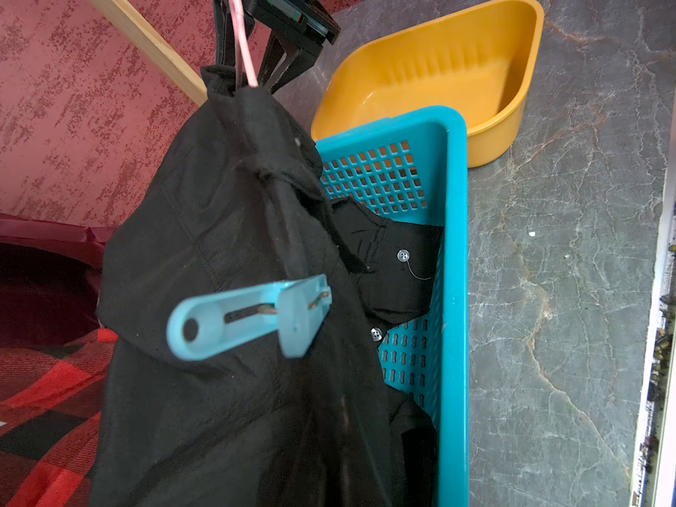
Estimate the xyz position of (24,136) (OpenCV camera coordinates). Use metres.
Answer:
(-0.476, -0.167, 0.419)

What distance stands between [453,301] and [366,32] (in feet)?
1.791

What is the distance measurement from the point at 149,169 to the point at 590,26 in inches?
27.24

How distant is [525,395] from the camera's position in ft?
0.712

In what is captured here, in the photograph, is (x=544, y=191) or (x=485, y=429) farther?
(x=544, y=191)

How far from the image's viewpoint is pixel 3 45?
0.388 metres

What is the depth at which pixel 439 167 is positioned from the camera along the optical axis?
25.3 cm

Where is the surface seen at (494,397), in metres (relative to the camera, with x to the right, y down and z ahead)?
(0.122, 0.105, 0.225)

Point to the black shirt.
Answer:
(211, 211)

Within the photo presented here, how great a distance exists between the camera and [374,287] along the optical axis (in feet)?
0.928

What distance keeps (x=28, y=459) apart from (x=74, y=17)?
1.890 ft

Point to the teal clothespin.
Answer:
(299, 321)

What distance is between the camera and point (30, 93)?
0.415 metres

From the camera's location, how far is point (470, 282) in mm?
266

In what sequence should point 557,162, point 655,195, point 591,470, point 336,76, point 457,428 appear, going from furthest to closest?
point 336,76, point 557,162, point 655,195, point 591,470, point 457,428

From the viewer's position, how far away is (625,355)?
0.654 ft

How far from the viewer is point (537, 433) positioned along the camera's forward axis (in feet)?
0.674

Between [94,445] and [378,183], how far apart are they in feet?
1.104

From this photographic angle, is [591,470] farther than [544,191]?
No
